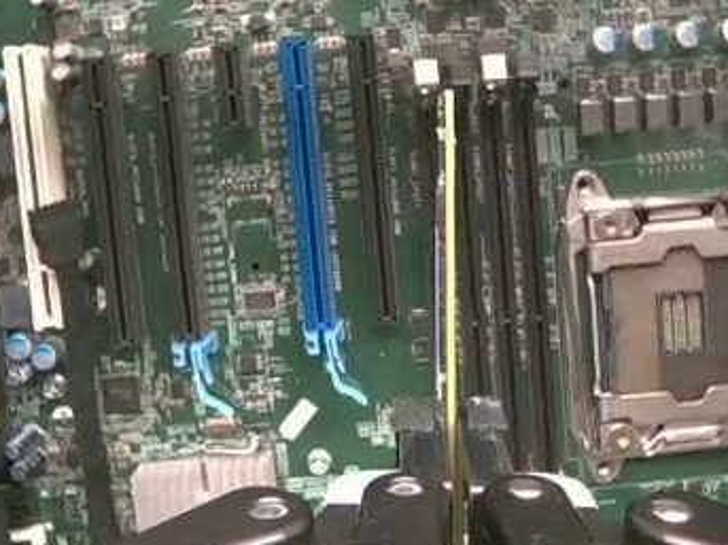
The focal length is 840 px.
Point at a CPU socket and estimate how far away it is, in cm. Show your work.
Position in the image: (676, 285)
Endpoints: (671, 199), (688, 450)
Span in pixels = sqrt((688 - 671)**2 + (450 - 199)**2) = 252 px
Physical span ~ 8.3 cm
Distance from the camera = focal length * physical span / span in pixels = 840 * 8.3 / 252 = 27.7 cm
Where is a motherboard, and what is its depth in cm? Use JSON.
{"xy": [684, 58], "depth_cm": 26.9}
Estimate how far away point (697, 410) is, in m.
0.27
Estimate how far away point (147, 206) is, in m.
0.27
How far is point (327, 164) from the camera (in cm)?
26.9
